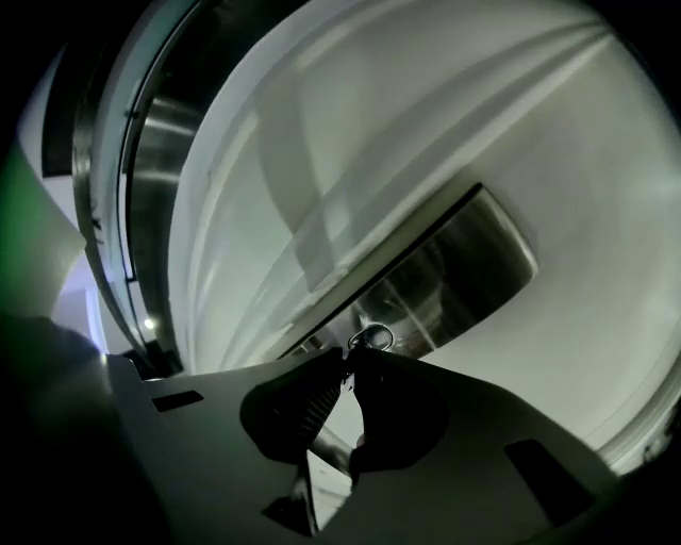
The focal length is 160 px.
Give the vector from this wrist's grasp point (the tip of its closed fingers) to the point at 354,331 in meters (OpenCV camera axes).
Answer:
(0.016, -0.003, 0.020)

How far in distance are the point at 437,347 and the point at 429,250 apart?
0.239 ft

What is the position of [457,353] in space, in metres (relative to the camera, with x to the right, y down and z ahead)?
(0.086, 0.063, 0.099)

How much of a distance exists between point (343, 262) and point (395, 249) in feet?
0.115

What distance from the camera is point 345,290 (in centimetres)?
12.0

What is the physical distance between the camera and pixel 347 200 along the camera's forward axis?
79 millimetres

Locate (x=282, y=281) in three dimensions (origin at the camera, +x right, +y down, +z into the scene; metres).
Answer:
(-0.041, 0.007, 0.105)

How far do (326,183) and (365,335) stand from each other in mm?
111

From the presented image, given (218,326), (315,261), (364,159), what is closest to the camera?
(364,159)

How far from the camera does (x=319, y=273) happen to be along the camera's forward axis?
9.5 cm

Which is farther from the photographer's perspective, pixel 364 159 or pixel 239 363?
pixel 239 363

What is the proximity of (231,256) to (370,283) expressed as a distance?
0.108 metres

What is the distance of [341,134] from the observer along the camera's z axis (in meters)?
0.069

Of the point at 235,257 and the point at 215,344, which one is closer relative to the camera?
the point at 235,257

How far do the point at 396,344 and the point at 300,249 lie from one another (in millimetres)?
104

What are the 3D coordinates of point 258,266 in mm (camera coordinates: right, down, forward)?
(-61, -3, 107)

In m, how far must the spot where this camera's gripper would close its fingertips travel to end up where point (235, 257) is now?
0.099

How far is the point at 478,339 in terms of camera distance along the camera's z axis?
9.1cm

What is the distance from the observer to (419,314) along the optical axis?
0.318ft

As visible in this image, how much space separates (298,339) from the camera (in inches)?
6.04

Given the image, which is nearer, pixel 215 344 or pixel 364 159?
pixel 364 159

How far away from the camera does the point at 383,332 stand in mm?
120

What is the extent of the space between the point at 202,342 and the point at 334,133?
30.2 cm

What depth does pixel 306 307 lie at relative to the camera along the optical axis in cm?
12.4

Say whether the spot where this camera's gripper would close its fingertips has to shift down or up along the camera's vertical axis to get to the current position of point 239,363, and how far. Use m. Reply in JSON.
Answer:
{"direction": "down", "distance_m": 0.068}

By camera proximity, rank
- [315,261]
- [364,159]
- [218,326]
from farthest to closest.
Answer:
1. [218,326]
2. [315,261]
3. [364,159]

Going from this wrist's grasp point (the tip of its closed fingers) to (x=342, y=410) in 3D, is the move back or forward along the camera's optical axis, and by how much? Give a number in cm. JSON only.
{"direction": "forward", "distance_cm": 5.1}
